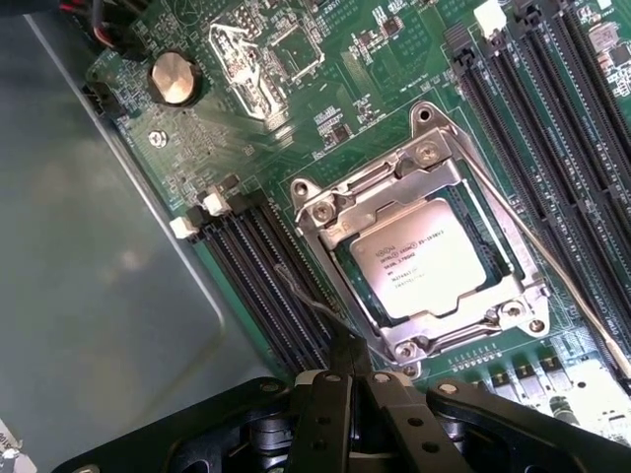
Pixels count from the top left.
**What's the camera depth reading for the closed cover seen at column 345, row 212?**
About 153 mm.

**Which is the more faraway one, the cpu seen at column 427, row 265 or pixel column 45, row 310?**
The cpu seen at column 427, row 265.

**Which of these two is further from the camera: pixel column 179, row 440, pixel column 333, row 86?**
Pixel column 333, row 86.

**camera distance: pixel column 16, row 413 less than pixel column 552, row 379?**
Yes.

**Check whether pixel column 17, row 445 lies at a greater depth than pixel column 453, row 223.**
No.

